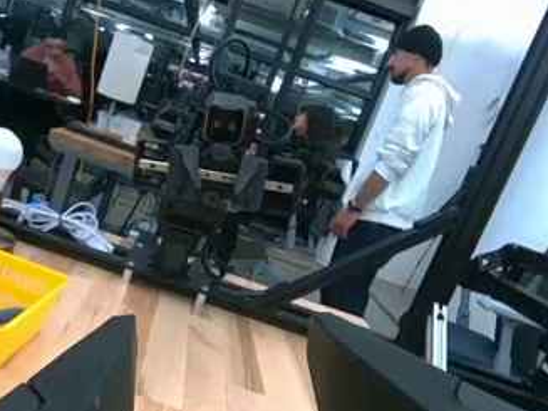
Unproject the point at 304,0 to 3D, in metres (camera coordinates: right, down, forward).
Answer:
(0.220, -1.652, 4.639)

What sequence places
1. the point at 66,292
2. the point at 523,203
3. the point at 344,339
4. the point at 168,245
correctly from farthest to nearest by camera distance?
1. the point at 523,203
2. the point at 168,245
3. the point at 66,292
4. the point at 344,339

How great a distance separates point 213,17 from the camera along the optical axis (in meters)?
4.62

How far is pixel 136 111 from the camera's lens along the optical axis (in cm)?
228.3

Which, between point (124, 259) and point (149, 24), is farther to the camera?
point (149, 24)

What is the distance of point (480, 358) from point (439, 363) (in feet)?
5.04

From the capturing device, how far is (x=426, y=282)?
803 mm

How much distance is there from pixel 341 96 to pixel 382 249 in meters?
4.24

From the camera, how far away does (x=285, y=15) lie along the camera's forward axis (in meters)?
4.71

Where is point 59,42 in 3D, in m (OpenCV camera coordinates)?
(-1.600, -1.222, 3.938)

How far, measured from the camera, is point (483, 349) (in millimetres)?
2251

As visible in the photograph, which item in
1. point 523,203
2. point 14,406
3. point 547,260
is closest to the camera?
point 14,406

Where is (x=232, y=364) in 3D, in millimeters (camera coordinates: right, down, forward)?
(-47, 178, 599)

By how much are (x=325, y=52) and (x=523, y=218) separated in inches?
81.42

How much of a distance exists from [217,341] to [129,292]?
0.447ft

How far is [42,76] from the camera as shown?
389.5 cm

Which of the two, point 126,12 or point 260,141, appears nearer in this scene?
point 260,141

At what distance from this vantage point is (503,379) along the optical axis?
86.8 centimetres

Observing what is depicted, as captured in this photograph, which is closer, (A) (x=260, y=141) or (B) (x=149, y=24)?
(A) (x=260, y=141)

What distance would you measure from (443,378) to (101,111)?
2.39m

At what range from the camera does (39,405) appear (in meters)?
0.06

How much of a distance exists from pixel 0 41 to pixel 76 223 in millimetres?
3854

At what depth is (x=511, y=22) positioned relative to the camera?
4.43 meters
